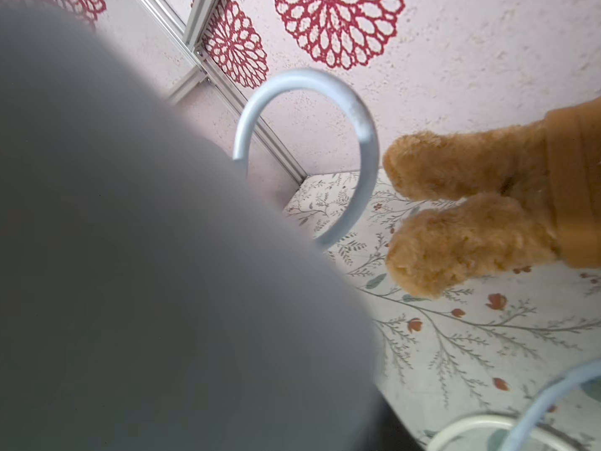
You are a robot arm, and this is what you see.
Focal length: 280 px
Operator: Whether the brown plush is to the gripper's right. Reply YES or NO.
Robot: YES.
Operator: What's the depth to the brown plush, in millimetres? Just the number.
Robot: 204
